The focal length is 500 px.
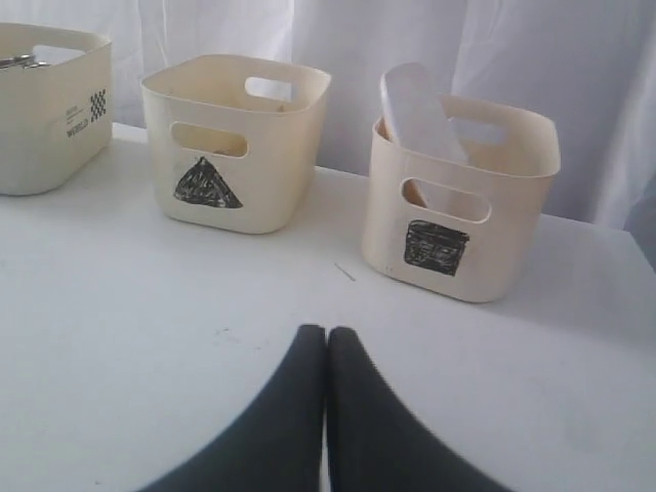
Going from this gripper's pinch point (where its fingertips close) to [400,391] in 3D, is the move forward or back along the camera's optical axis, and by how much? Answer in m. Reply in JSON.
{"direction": "forward", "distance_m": 0.275}

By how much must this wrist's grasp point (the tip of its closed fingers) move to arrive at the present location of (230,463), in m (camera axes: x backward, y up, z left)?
(0.057, 0.002, 0.011)

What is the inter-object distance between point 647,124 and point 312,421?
0.797 metres

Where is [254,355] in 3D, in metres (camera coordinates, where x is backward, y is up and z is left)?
(-0.410, -0.106, 0.058)

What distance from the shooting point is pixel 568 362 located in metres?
0.454

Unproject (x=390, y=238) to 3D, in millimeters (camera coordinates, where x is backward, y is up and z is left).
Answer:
(-508, -14, -64)

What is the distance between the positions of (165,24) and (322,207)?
0.409 metres

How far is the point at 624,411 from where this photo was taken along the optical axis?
16.11 inches

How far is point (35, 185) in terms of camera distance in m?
0.576

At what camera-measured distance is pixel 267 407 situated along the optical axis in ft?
0.261

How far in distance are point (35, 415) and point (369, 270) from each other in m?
0.326

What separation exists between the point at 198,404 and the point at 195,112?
0.272 m

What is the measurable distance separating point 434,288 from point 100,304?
0.315 m

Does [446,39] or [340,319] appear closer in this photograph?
[340,319]

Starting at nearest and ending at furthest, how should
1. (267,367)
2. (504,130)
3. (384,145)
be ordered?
(267,367)
(384,145)
(504,130)

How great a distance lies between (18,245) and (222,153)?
0.715 feet

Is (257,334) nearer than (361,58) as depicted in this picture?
Yes

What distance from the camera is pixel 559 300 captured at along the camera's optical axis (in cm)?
54.1

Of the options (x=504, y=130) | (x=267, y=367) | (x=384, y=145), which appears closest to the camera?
(x=267, y=367)

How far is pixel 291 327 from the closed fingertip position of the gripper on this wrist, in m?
0.332

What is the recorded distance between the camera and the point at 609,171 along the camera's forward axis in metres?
0.773

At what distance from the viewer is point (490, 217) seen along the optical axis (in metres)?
0.448

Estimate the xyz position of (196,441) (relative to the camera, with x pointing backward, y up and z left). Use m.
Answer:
(-0.334, -0.143, 0.086)

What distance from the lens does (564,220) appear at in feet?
2.382

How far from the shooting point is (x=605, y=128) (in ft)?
2.439

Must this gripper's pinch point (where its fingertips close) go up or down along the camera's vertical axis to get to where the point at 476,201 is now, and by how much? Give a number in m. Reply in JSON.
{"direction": "up", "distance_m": 0.053}

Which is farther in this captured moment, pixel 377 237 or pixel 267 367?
pixel 377 237
